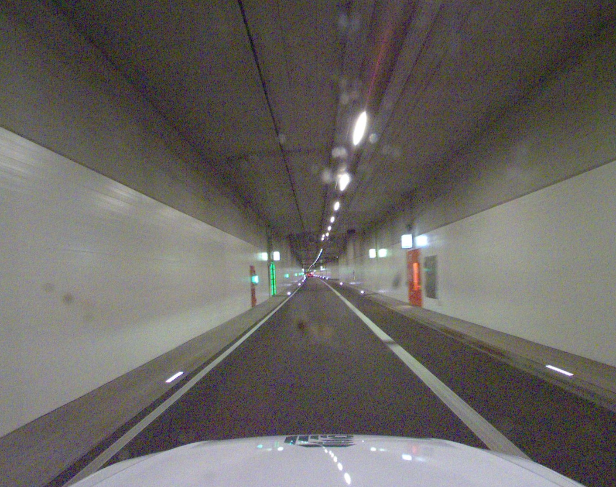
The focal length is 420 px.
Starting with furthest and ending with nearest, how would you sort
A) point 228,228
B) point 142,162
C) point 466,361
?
point 228,228
point 142,162
point 466,361

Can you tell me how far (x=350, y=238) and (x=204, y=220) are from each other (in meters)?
41.0

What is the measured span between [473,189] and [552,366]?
245 inches

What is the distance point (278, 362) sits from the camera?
7266 millimetres

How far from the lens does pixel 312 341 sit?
964cm

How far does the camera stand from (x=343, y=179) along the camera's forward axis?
15830 mm

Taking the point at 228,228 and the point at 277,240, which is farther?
the point at 277,240

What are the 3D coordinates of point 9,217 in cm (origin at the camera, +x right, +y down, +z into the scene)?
(-304, -25, 437)

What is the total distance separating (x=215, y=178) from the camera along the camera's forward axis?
1372 centimetres

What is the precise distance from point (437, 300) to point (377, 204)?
7.88 meters

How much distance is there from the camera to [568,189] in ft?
24.1

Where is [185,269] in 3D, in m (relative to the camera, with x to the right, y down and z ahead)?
(-2.91, 0.61, 10.08)

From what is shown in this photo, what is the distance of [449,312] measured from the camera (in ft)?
46.2

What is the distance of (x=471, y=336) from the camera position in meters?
9.60

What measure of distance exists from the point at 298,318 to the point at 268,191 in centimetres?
565

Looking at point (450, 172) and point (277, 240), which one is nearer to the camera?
point (450, 172)

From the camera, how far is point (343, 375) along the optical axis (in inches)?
249

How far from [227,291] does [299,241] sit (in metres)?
42.2

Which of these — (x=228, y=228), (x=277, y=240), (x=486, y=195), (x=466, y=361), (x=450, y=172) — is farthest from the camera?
(x=277, y=240)

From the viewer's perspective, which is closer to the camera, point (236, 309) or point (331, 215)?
point (236, 309)

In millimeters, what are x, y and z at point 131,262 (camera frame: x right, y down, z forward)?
(-2973, 338, 7187)

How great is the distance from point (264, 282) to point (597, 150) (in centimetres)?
2004

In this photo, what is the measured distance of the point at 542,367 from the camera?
6355mm
